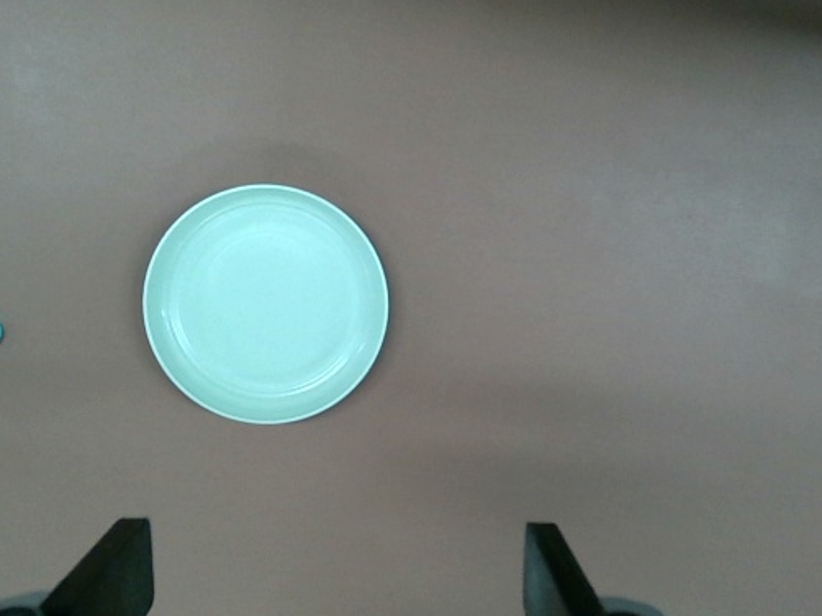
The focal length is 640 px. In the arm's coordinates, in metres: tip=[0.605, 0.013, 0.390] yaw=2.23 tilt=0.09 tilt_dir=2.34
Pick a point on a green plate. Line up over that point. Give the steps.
Green plate: at (266, 303)
Where the gripper would land: (330, 328)
Offset right in the image ≈ -0.054 m
Offset up in the image ≈ 0.023 m
Image right, in the arm's axes = (cos(yaw), sin(yaw)) = (cos(2.23), sin(2.23)) = (-0.612, 0.790)
Image up, in the arm's axes = (-sin(yaw), cos(yaw)) = (-0.790, -0.612)
Move = offset right × image right + offset up × image up = -0.054 × (-0.612, 0.790) + 0.023 × (-0.790, -0.612) = (0.015, -0.057) m
New position = tip + move = (0.605, 0.013) + (0.015, -0.057) = (0.620, -0.044) m
Distance to move = √(0.015² + (-0.057)²) = 0.059 m
Lined up before moving (within 0.02 m)? 0.059 ≥ 0.02, so no
